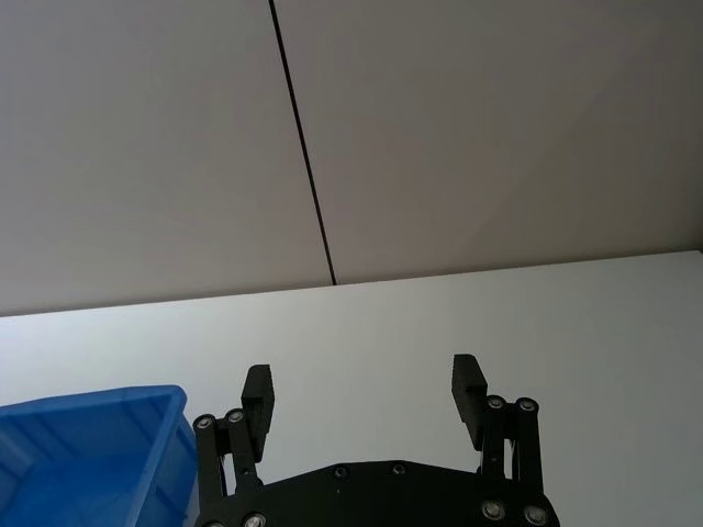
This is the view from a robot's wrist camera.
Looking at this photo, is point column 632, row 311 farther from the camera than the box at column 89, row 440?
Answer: yes
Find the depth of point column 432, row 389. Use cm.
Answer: around 40 centimetres
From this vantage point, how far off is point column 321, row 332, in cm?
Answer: around 48 centimetres
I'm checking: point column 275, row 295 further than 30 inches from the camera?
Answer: no
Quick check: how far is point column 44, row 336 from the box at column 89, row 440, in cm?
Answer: around 25 centimetres
